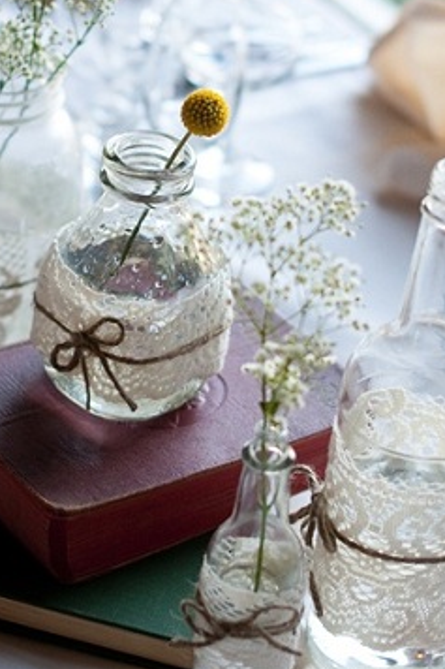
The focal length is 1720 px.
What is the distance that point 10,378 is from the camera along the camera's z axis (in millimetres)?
1069

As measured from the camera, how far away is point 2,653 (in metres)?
0.99

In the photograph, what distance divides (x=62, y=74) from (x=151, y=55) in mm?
312

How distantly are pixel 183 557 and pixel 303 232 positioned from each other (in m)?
0.42

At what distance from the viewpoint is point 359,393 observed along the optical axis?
0.97 meters

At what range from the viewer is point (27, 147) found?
3.93ft

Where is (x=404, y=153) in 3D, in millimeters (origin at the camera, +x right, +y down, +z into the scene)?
(158, -158, 1497)

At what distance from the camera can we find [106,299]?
3.35 feet

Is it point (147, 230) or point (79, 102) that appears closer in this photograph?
point (147, 230)

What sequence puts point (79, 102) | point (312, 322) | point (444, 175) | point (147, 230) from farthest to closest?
point (79, 102) > point (312, 322) > point (147, 230) > point (444, 175)

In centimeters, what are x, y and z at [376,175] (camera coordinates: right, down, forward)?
(14, -14, 151)

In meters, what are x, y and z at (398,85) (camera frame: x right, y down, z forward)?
(0.16, -0.23, 1.60)

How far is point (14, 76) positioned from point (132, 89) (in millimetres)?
386

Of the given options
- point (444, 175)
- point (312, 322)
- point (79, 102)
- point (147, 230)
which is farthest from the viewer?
point (79, 102)

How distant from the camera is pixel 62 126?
3.93 feet

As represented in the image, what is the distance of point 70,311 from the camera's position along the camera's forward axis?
3.37ft

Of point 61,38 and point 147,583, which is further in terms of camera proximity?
point 61,38

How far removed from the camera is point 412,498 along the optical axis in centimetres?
92

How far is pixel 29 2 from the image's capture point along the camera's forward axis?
106cm

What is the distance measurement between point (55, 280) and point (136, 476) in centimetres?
13

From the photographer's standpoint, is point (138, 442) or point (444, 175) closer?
point (444, 175)

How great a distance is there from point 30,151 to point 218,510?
31 cm

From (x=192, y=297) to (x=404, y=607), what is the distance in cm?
22
